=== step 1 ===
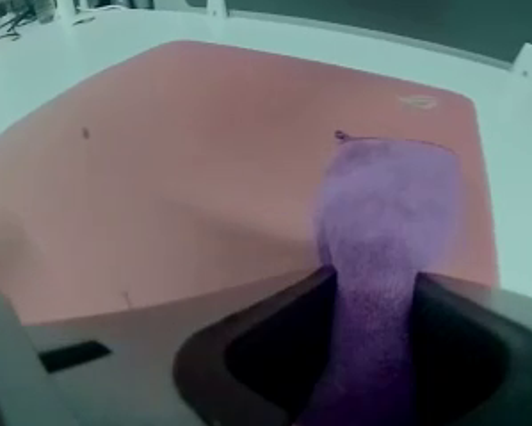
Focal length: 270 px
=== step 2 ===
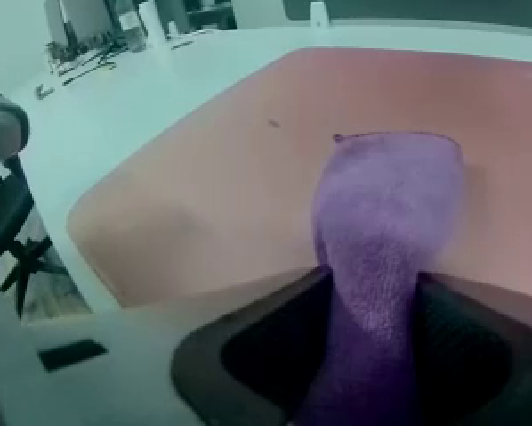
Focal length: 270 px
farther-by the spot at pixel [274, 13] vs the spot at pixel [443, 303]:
740 mm
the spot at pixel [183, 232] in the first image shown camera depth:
156 mm
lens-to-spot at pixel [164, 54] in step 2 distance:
662 mm
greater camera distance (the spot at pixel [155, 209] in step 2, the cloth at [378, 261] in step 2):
the spot at pixel [155, 209] in step 2
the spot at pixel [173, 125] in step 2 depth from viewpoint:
306 mm
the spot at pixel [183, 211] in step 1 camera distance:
166 mm
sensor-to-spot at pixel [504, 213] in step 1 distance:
126 mm
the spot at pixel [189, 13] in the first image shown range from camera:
524 mm
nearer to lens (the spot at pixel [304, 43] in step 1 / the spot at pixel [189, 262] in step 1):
the spot at pixel [189, 262] in step 1
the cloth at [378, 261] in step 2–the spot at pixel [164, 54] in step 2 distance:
772 mm
